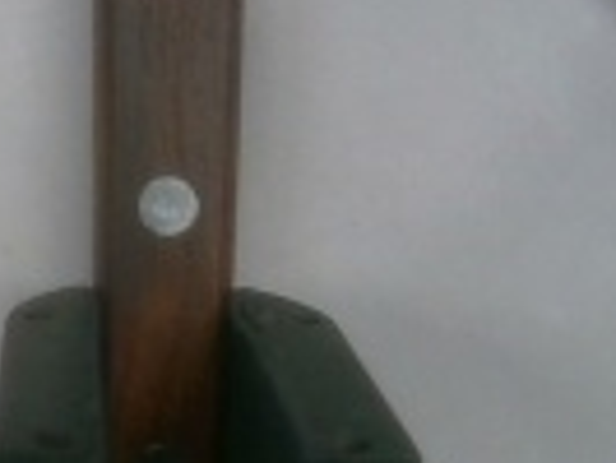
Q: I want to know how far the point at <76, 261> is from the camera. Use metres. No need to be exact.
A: 0.11 m
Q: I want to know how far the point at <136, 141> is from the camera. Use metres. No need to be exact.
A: 0.08 m
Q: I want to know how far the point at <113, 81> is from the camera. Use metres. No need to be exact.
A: 0.08 m
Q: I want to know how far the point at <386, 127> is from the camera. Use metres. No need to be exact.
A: 0.12 m
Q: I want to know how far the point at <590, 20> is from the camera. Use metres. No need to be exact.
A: 0.13 m
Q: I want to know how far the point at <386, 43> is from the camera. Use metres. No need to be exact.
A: 0.12 m
